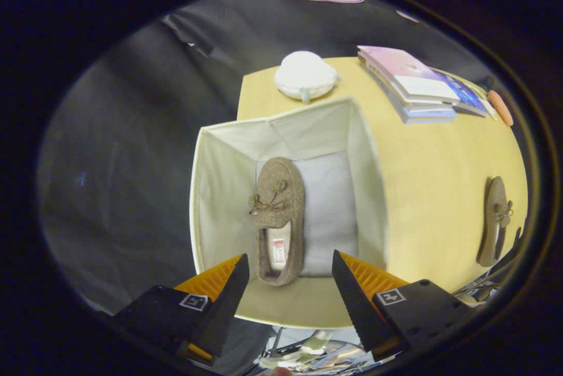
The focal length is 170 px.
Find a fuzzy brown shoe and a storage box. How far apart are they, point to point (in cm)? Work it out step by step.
Fuzzy brown shoe: at (278, 202), depth ≈ 27.3 cm
Storage box: at (318, 133), depth ≈ 22.0 cm
Difference across the image ≈ 12.5 cm
Depth difference = 27.3 - 22.0 = 5.3 cm
Distance = √(difference across the image² + depth difference²) = √(12.5² + 5.3²) = 13.6 cm
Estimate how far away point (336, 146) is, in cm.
26.7
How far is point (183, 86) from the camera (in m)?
0.351
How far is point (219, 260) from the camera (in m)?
0.203
